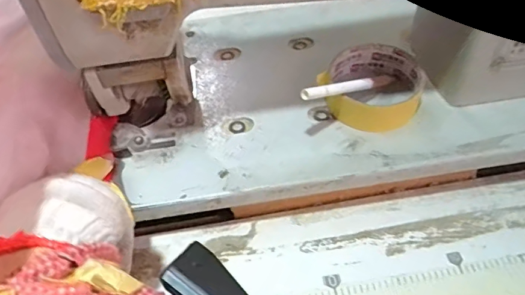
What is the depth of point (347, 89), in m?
0.365
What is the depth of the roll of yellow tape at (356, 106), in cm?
39.1
